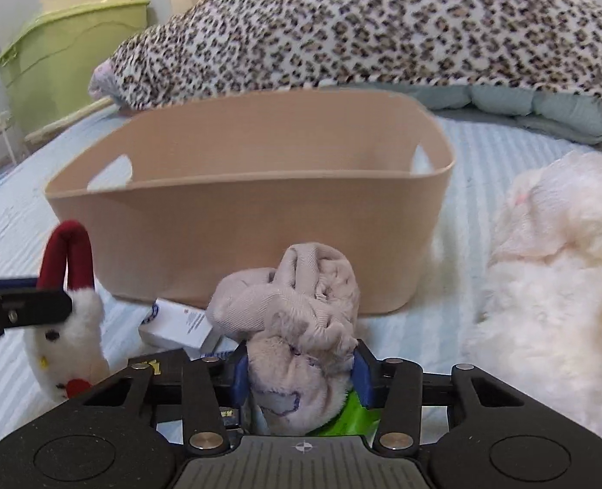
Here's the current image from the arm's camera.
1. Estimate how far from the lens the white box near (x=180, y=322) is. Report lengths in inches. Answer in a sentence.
Measured from the camera, the white box near (x=180, y=322) is 8.4 in away.
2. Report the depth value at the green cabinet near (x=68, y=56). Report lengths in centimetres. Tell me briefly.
The depth of the green cabinet near (x=68, y=56) is 82.0 cm.
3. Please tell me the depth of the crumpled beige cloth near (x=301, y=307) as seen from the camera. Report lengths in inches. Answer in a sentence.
Looking through the camera, the crumpled beige cloth near (x=301, y=307) is about 4.5 in away.
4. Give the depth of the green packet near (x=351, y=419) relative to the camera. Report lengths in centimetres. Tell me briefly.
The green packet near (x=351, y=419) sits 13.6 cm from the camera.
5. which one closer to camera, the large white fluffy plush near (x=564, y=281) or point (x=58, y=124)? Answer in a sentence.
The large white fluffy plush near (x=564, y=281) and point (x=58, y=124) differ in depth, and the closer of them is the large white fluffy plush near (x=564, y=281).
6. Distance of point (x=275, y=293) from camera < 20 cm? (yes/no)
Yes
